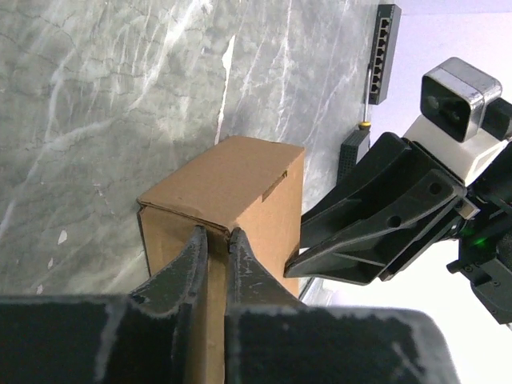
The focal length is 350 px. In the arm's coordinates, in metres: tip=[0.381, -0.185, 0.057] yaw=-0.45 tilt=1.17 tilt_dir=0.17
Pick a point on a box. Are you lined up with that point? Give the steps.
Box: at (234, 190)
Where the gripper would land if it went straight down: (156, 218)
Error right in the picture ~ 0.020 m
Error up in the picture ~ 0.014 m
Picture right, in the arm's axes = (cos(yaw), sin(yaw)) = (cos(-0.45), sin(-0.45)) = (0.900, -0.435)
Picture up, in the arm's axes = (-sin(yaw), cos(yaw)) = (0.435, 0.900)
Move = error right * picture right + error up * picture up = 0.020 * (0.900, -0.435) + 0.014 * (0.435, 0.900) = (0.024, 0.004) m
New position = tip + move = (0.381, -0.185) + (0.024, 0.004) = (0.405, -0.181) m
Length of the move = sqrt(0.024**2 + 0.004**2) = 0.024 m
Lined up (within 0.02 m)? 0.024 >= 0.02, so no
